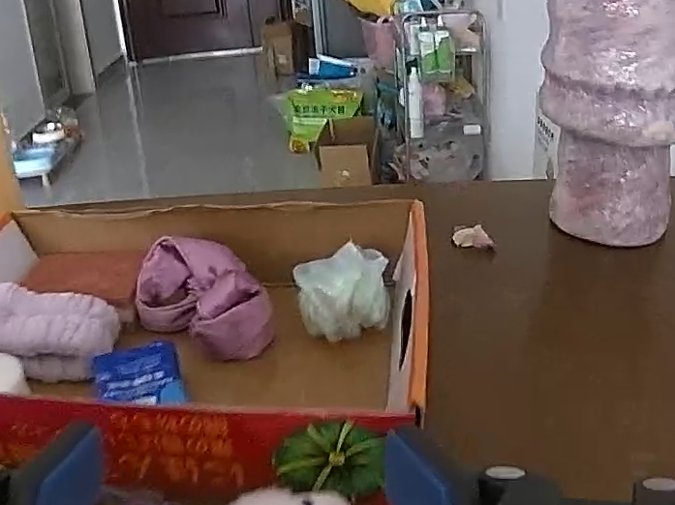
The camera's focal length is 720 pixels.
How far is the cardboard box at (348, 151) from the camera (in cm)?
224.1
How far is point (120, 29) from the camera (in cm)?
474.4
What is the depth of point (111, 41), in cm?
465.9
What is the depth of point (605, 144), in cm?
51.7
